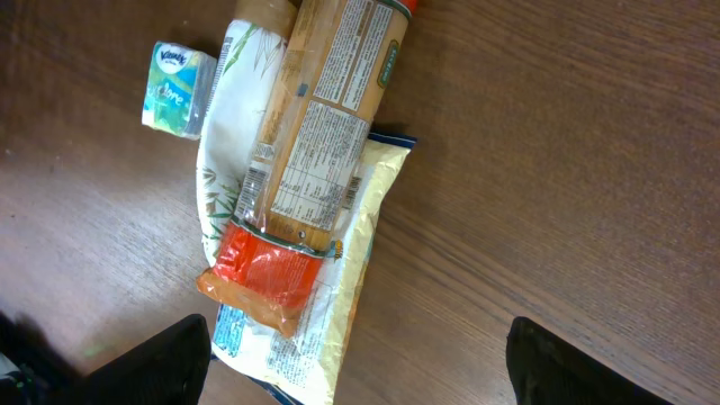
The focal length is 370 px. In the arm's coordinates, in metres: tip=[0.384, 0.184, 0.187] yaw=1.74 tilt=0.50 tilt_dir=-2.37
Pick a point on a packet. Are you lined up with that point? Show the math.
Packet: at (181, 66)
Where the gripper would land: (433, 241)
Gap right in the picture: about -0.210 m
Gap up in the picture: about 0.144 m
Picture right, in the arm's axes = (cos(yaw), sin(yaw)) = (cos(1.74), sin(1.74)) = (-0.168, 0.986)
Picture up, in the arm's axes = (-sin(yaw), cos(yaw)) = (-0.986, -0.168)
Move = gap right * picture right + gap up * picture up = -0.210 * (-0.168, 0.986) + 0.144 * (-0.986, -0.168) = (-0.107, -0.231) m
Goal = tip + move = (0.384, 0.184) + (-0.107, -0.231) = (0.277, -0.047) m
Length of the move = sqrt((-0.107)^2 + (-0.231)^2) = 0.255 m
Lined up (within 0.02 m)? 0.255 >= 0.02, so no
